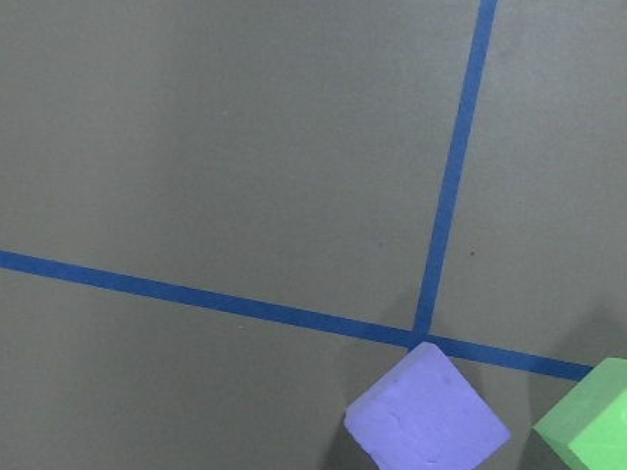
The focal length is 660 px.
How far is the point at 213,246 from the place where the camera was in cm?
39.8

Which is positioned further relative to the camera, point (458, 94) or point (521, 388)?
point (458, 94)

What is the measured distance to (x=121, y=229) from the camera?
40.2cm

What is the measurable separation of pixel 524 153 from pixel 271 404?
212 millimetres

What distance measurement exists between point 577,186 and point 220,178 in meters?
0.213

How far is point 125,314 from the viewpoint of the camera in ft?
1.298

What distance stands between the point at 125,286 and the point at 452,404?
7.94 inches

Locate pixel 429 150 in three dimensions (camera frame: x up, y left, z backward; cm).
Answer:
(5.1, -7.0, -39.8)

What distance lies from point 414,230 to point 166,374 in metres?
0.169

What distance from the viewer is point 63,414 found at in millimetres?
390

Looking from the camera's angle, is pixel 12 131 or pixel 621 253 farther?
pixel 12 131

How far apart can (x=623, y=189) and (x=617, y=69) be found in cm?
7.4

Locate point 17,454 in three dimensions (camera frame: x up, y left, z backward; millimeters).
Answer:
(-127, 171, -389)

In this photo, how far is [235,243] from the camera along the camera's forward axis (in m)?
0.397

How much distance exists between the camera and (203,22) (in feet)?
1.366

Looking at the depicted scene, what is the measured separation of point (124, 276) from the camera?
1.307 feet

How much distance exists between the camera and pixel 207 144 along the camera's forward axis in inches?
15.99

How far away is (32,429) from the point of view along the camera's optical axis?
1.280 feet

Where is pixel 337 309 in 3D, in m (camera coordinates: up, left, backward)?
(-0.044, -0.014, -0.389)

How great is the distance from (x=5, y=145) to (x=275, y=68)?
0.169 m
